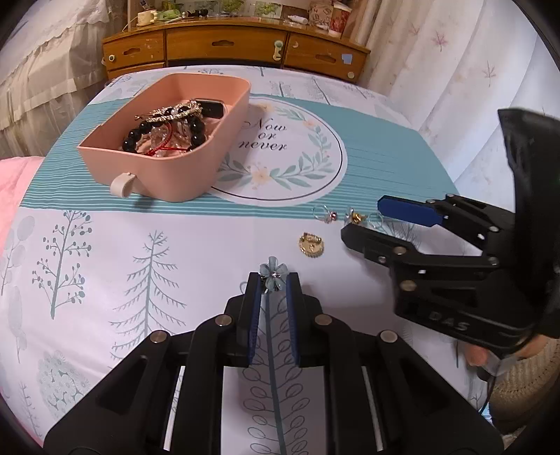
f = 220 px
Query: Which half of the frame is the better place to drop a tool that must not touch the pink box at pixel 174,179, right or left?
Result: right
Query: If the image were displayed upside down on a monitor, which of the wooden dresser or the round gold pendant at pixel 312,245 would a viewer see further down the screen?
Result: the wooden dresser
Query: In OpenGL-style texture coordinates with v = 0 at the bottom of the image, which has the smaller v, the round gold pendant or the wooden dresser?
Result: the round gold pendant
